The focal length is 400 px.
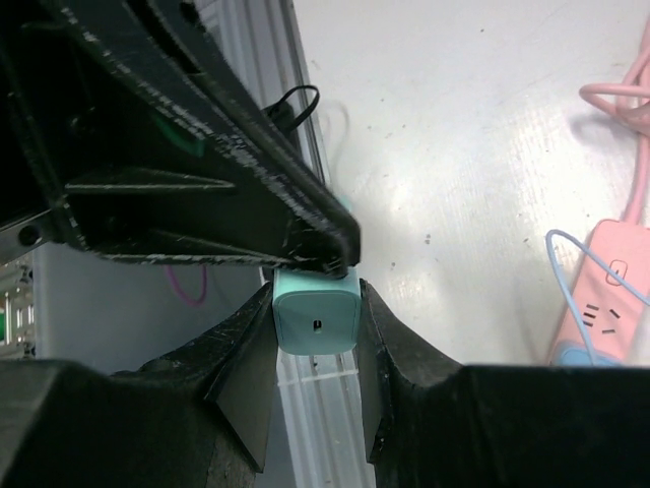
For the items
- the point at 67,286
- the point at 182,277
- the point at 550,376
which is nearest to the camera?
the point at 550,376

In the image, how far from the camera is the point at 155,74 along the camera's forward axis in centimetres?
9.4

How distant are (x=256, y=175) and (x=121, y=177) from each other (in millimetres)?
43

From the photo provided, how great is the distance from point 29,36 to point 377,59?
1.259 ft

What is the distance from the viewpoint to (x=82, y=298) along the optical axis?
0.57 metres

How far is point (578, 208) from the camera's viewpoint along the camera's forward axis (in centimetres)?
32.9

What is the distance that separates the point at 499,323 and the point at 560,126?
17.9 cm

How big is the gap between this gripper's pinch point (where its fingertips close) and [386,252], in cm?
25.0

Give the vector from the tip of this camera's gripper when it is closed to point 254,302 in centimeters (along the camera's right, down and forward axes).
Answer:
(-1.9, 0.0, -2.6)

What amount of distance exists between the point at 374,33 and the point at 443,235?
237mm

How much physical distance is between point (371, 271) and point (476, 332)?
0.368 ft

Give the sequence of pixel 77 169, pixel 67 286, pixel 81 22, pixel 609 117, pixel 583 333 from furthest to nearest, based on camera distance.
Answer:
pixel 67 286 → pixel 609 117 → pixel 583 333 → pixel 77 169 → pixel 81 22

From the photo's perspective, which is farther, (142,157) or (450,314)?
(450,314)

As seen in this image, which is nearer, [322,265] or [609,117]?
[322,265]

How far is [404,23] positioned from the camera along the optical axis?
42.0 cm

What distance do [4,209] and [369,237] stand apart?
1.042ft

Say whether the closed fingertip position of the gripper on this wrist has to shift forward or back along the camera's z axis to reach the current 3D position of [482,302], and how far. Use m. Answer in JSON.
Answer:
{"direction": "forward", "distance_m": 0.201}

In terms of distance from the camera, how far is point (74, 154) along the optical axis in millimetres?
110

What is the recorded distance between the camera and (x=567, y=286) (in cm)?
32.3

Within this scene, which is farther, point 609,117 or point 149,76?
point 609,117

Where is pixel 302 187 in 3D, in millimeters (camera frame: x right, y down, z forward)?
(-8, -14, 106)

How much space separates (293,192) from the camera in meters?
0.10

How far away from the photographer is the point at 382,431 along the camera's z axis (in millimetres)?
31

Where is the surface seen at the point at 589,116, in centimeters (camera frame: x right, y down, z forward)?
(21.7, -10.7, 33.5)

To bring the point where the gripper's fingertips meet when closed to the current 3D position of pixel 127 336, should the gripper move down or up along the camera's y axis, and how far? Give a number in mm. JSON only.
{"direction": "down", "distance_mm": 106}

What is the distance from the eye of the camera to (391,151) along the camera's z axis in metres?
0.41

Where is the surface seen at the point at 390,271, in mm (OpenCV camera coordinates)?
(56, 29, 389)
